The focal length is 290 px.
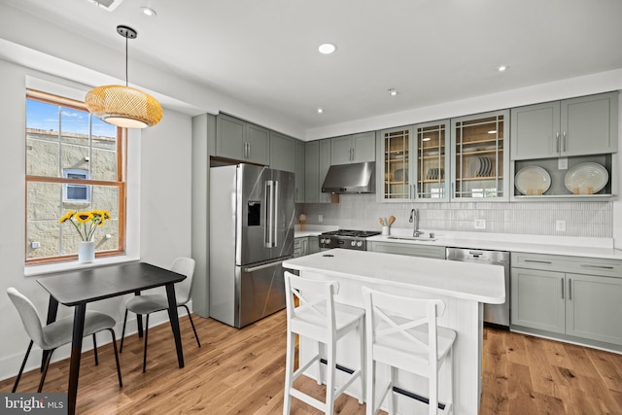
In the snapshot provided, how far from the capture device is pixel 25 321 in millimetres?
1855

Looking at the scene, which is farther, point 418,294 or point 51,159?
point 51,159

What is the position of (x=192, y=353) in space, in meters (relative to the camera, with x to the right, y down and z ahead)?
(-1.08, 1.33, 2.66)

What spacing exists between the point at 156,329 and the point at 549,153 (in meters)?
4.70

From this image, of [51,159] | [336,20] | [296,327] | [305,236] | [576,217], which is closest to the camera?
[296,327]

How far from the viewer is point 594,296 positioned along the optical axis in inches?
107

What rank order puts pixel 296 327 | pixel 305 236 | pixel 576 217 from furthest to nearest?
pixel 305 236
pixel 576 217
pixel 296 327

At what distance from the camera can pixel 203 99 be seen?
131 inches

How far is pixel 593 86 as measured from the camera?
2979 mm

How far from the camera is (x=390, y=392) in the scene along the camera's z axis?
1.74 m

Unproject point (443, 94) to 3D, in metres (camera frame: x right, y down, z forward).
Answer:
(1.62, -1.37, 3.55)

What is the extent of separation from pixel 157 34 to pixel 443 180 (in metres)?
3.51

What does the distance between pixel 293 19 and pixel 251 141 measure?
80.2 inches

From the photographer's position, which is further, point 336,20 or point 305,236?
point 305,236

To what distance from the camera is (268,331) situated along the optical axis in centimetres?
314

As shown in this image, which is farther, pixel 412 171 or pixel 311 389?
pixel 412 171

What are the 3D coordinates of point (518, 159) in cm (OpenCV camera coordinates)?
(241, -55, 339)

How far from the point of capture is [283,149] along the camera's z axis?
460cm

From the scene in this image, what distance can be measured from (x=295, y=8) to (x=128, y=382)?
9.85 ft

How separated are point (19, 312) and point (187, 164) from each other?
2102mm

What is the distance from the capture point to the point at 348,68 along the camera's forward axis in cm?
291

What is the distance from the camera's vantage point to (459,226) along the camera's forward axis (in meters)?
4.00

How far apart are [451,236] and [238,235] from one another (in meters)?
2.84
